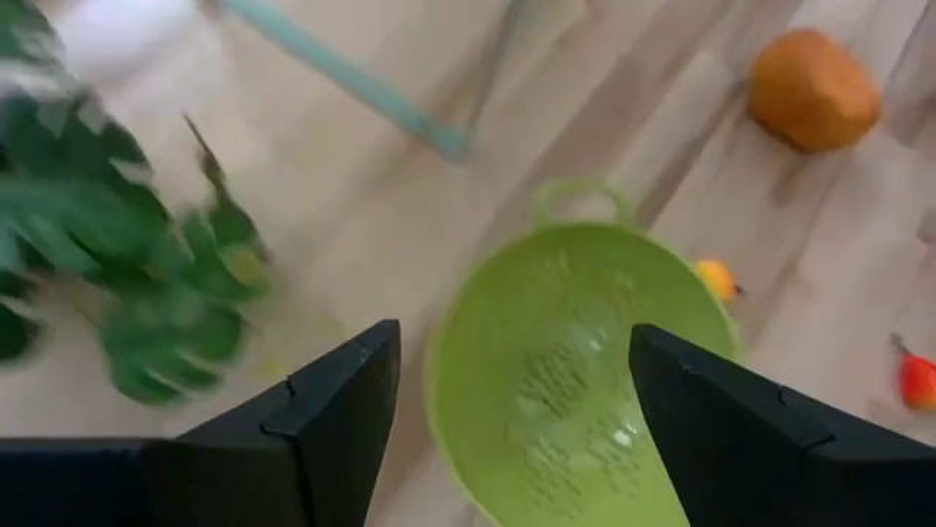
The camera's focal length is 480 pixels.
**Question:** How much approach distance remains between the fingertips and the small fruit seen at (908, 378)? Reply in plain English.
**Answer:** The fingertips would draw level with the small fruit seen at (908, 378) after a forward move of 17.0 centimetres.

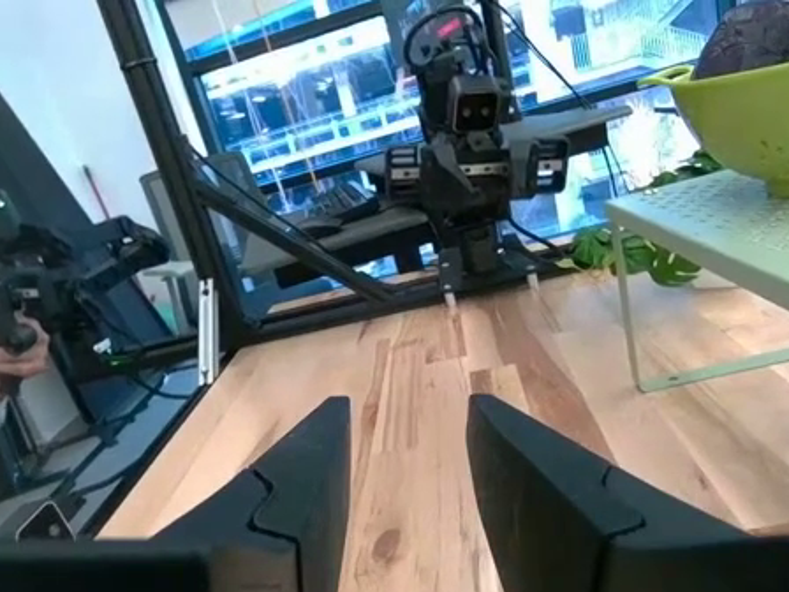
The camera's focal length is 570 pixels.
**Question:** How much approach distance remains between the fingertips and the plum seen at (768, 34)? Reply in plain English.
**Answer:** The fingertips would draw level with the plum seen at (768, 34) after a forward move of 20.2 centimetres.

